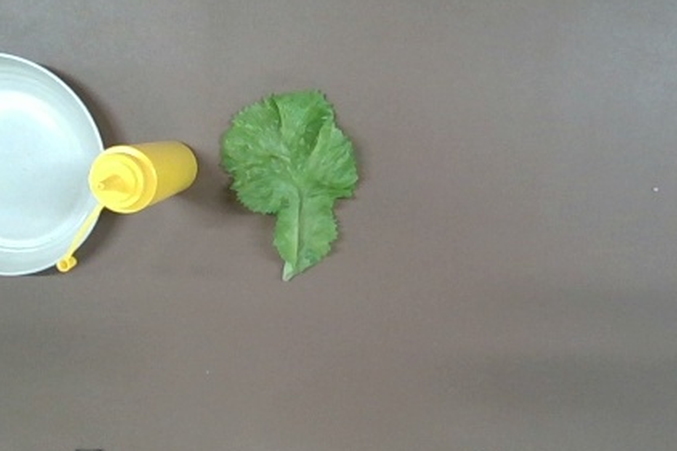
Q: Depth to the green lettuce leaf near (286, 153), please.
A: 551 millimeters.
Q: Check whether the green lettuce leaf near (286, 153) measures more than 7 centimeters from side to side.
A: Yes.
